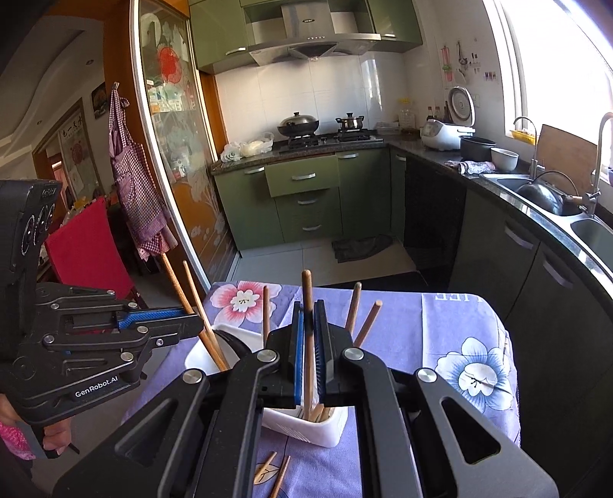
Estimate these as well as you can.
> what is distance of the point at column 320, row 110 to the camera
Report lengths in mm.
1805 mm
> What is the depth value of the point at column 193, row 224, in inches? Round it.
51 in
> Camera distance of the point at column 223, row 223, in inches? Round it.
70 in
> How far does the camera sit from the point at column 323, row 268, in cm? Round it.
172 cm
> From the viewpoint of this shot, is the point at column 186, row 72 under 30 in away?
no
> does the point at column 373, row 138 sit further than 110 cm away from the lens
yes
